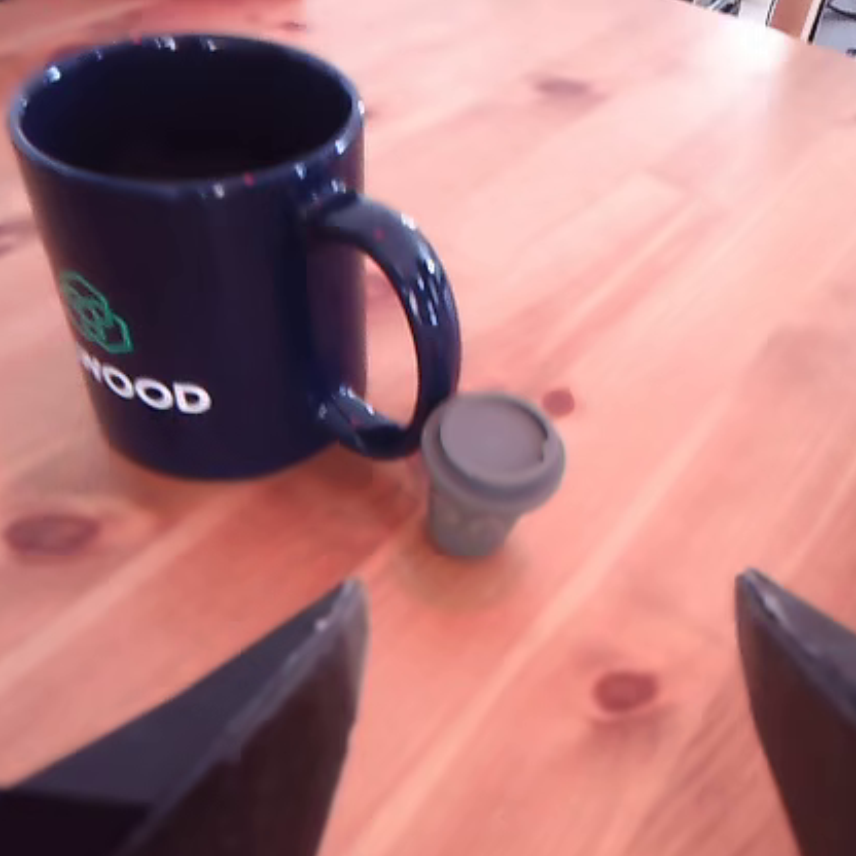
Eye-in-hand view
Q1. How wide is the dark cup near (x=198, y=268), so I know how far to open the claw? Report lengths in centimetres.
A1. 8.7 centimeters

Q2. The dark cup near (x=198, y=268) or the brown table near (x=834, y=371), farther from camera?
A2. The brown table

